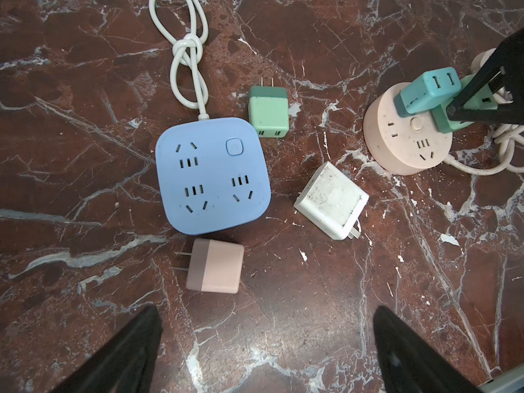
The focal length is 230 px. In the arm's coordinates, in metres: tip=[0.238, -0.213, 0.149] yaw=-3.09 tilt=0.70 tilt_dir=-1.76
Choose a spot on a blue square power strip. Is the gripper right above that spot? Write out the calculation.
Blue square power strip: at (212, 174)
Where the gripper would land: (240, 280)
Gap right in the picture ≈ -0.028 m
Gap up in the picture ≈ 0.090 m
Picture right, in the arm's axes = (cos(yaw), sin(yaw)) = (cos(-3.09), sin(-3.09)) = (-0.999, -0.052)
Picture up, in the arm's axes = (-sin(yaw), cos(yaw)) = (0.052, -0.999)
Move = gap right * picture right + gap up * picture up = -0.028 * (-0.999, -0.052) + 0.090 * (0.052, -0.999) = (0.033, -0.088) m
Goal = tip + move = (0.238, -0.213) + (0.033, -0.088) = (0.271, -0.301) m
Length of the move = sqrt(0.033^2 + (-0.088)^2) = 0.094 m
Lined up (within 0.02 m)? 0.094 >= 0.02, so no
